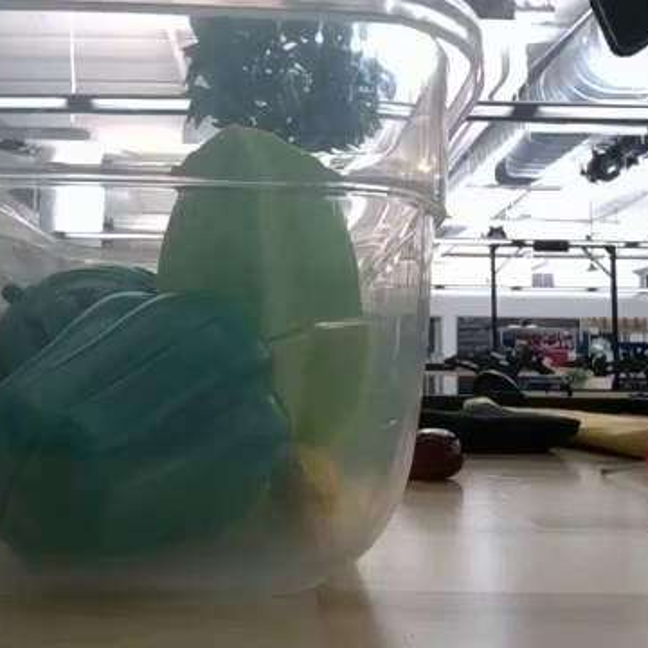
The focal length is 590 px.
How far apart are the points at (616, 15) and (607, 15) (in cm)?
0.4
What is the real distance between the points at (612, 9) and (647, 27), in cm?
2.0
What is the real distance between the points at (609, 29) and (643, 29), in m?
0.016
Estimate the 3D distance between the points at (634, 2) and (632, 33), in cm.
1.5
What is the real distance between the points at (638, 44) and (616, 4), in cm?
2.4
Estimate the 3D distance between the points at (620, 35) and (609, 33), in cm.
0.6
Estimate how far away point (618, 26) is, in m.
0.313
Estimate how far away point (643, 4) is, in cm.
30.3
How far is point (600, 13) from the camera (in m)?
0.313
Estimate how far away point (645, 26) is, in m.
0.308
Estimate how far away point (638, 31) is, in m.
0.311
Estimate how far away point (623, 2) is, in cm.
30.6
